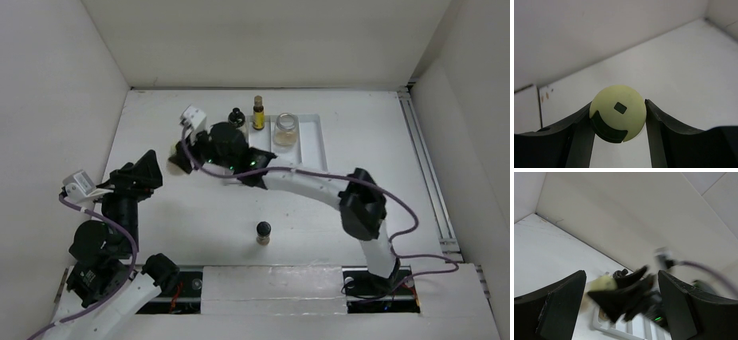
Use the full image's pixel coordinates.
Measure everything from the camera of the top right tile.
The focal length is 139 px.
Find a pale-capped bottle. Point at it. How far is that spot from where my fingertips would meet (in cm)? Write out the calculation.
Where the fingertips would meet: at (621, 102), depth ≈ 14.9 cm
Pale-capped bottle: at (618, 114), depth ≈ 10.9 cm
Ahead = object depth - fingertip depth = 10.9 - 14.9 = -4.0 cm
Right of the fingertips ≈ -0.1 cm
Down from the fingertips ≈ 0.4 cm
Straight-line distance = √(ahead² + right² + down²) = √((-4.0)² + (-0.1)² + 0.4²) = 4.0 cm
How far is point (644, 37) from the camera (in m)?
0.515
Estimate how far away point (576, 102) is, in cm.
41.7
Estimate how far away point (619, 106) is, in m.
0.111
